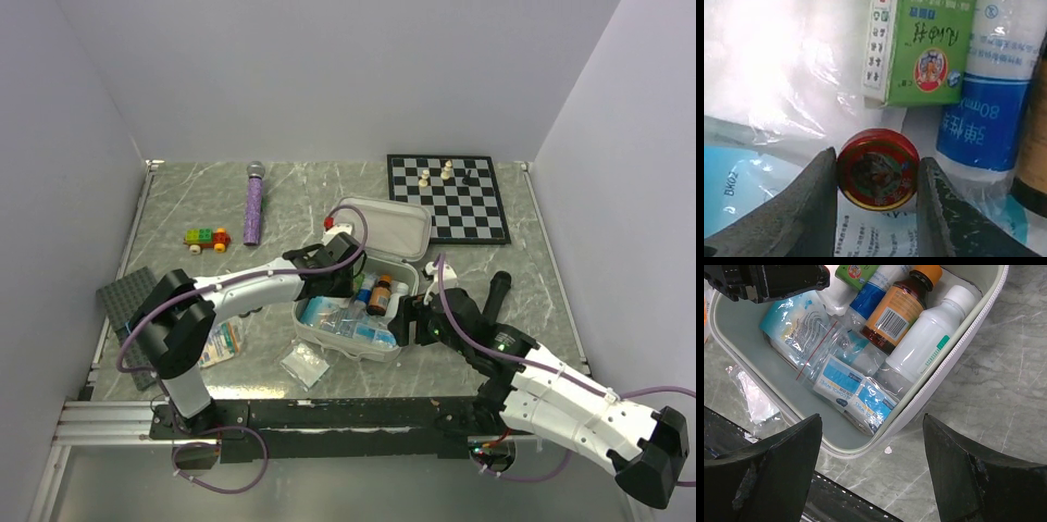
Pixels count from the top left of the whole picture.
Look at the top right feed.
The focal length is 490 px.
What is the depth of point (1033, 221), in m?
0.208
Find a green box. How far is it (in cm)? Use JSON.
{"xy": [923, 14], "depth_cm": 16.0}
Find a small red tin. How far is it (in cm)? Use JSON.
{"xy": [878, 169], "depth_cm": 14.7}
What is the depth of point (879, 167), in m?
0.147
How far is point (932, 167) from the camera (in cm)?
12.8
